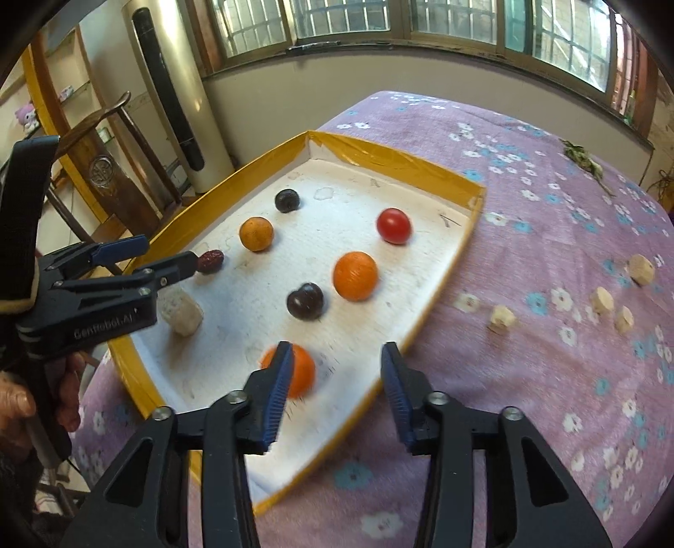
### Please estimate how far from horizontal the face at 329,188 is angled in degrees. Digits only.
2

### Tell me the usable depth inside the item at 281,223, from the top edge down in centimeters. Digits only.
3.6

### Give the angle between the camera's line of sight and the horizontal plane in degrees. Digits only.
54

